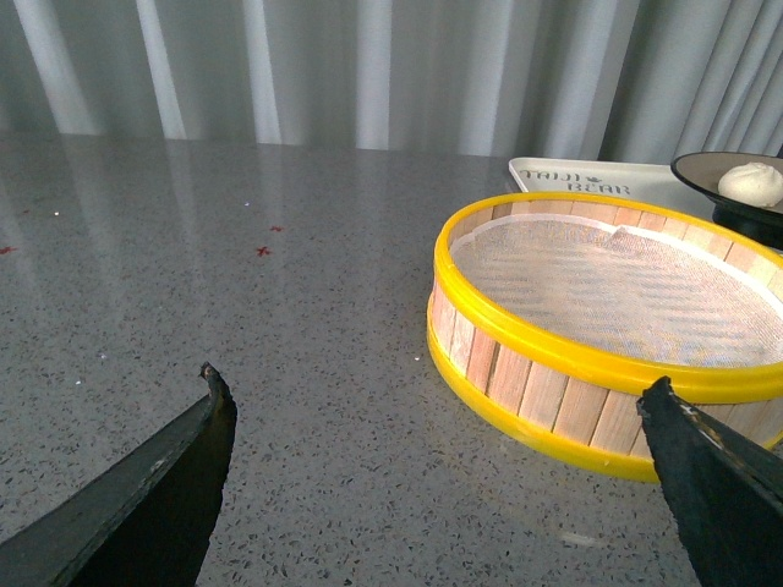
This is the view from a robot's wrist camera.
the yellow-rimmed wooden steamer basket located at (575, 367) side relative to gripper (left/right) = right
remaining end effector advance to the yellow-rimmed wooden steamer basket located at (575, 367) (cm) = 9.5
